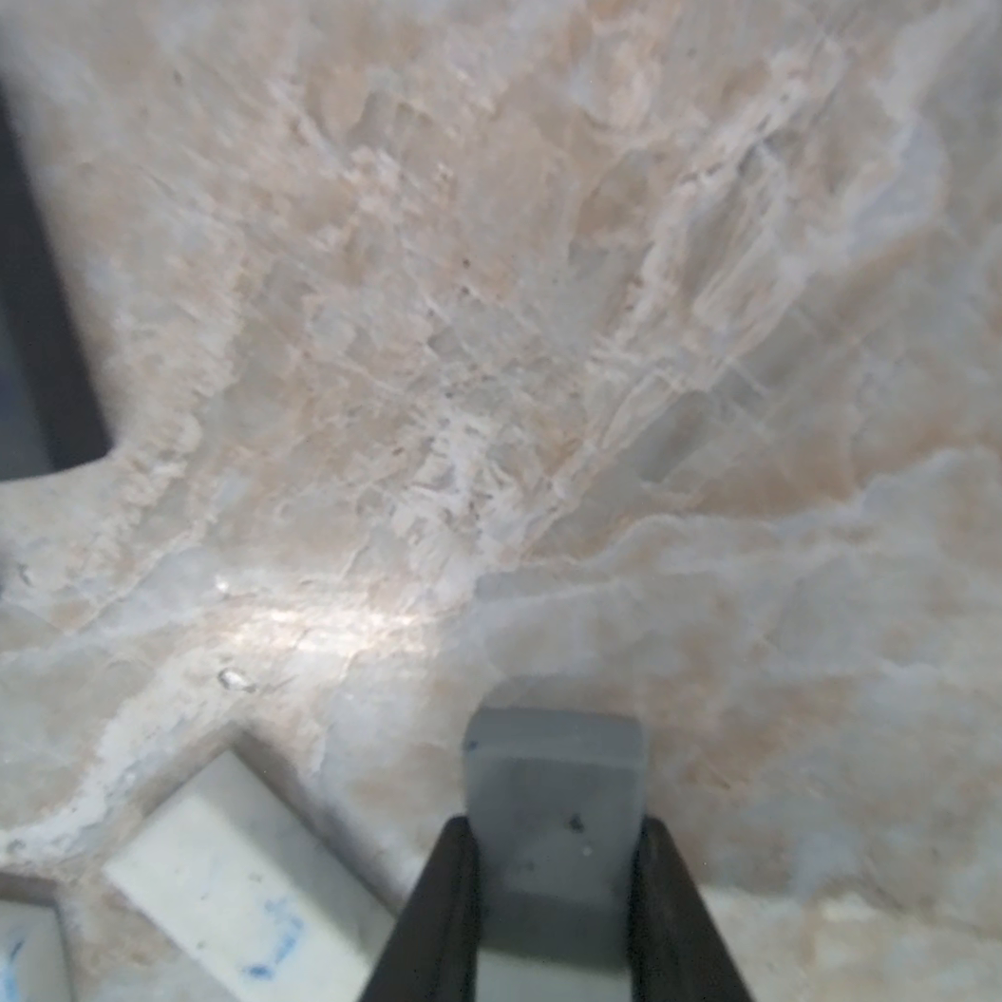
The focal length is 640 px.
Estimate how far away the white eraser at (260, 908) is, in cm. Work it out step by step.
Physical size ≈ 2.6 cm
Endpoints: (203, 967), (323, 846)
Size in pixels = √((323 − 203)² + (967 − 846)²) = 170 px
Distance = focal length × physical size / size in pixels = 640 × 2.6 / 170 = 9.8 cm
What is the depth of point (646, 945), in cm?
7.7
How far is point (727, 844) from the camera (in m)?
0.097
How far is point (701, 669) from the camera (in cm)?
8.9
